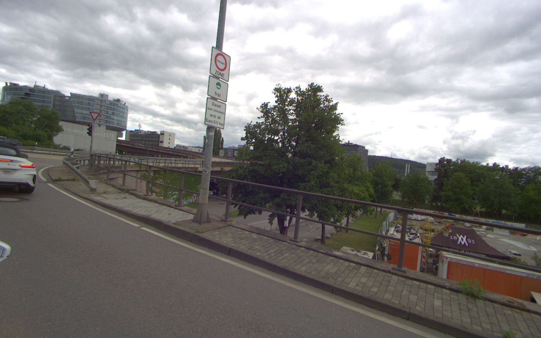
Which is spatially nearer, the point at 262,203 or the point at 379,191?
the point at 262,203

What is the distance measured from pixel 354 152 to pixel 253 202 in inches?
814

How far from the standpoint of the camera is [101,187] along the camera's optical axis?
10.6 meters

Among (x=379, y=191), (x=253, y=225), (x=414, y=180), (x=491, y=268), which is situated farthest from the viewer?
(x=414, y=180)

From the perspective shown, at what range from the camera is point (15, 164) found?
7.12 m

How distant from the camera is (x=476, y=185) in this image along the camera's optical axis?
7533 centimetres

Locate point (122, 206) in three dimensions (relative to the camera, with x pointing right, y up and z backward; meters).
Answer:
(-4.20, -0.82, -7.82)

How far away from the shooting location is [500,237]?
48563 millimetres

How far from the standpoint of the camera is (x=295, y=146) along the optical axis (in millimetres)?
22263

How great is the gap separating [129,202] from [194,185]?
3806cm

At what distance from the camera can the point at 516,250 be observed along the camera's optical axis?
38.3 meters

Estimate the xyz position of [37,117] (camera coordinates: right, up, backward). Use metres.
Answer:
(-65.41, 15.73, -77.55)

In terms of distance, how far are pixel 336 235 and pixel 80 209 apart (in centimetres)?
3108

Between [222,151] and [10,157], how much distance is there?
2640 inches

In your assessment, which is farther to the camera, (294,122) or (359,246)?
(359,246)

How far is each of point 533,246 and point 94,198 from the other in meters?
58.4

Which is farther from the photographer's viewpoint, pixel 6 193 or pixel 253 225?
pixel 253 225

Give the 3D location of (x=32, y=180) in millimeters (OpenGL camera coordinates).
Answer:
(-6372, -99, -7401)

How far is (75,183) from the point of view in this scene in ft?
36.4

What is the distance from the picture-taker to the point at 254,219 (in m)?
41.0

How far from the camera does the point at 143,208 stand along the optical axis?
7750mm

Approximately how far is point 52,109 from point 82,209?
94398mm

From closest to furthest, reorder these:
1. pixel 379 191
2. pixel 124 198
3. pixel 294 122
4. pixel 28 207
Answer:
pixel 28 207 < pixel 124 198 < pixel 294 122 < pixel 379 191
